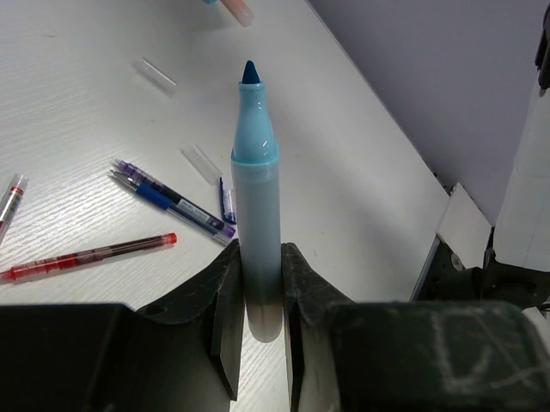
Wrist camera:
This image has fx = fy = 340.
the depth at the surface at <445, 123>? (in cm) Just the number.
63.2
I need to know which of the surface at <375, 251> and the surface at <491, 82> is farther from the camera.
surface at <491, 82>
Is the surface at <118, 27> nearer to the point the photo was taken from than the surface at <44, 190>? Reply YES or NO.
NO
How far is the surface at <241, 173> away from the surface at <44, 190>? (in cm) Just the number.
21.2
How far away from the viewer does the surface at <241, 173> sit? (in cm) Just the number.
9.8
